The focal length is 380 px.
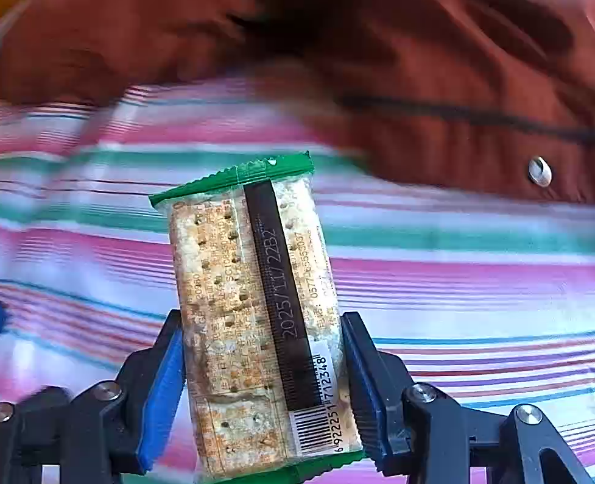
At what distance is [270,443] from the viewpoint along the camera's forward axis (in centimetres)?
9.4

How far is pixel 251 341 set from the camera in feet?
0.346

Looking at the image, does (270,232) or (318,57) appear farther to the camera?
(318,57)

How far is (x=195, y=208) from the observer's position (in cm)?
12.1

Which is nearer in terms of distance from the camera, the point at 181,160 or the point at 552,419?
the point at 552,419

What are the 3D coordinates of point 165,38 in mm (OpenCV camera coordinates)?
(-86, -135, 211)

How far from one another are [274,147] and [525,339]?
175 millimetres

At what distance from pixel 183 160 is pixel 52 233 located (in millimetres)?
98

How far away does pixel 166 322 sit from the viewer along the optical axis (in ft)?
0.344

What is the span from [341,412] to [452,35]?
0.624 ft

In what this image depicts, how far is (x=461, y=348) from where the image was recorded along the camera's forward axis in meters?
0.157

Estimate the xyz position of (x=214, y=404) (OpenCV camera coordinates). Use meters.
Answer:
(-0.023, 0.047, 0.099)

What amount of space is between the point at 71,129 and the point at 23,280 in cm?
13.9

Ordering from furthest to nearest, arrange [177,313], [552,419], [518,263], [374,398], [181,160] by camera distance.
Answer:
[181,160]
[518,263]
[552,419]
[177,313]
[374,398]

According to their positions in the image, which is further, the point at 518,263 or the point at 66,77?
the point at 66,77

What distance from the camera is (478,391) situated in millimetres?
147

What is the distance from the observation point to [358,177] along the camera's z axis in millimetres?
204

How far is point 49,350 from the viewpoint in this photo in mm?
165

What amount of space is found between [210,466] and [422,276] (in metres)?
0.128

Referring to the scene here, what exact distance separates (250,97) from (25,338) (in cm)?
21.2

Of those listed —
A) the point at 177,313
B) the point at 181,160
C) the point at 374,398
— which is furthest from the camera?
the point at 181,160

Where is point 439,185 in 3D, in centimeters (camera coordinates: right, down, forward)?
(7.9, -3.0, 19.5)

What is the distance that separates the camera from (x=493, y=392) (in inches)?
5.72
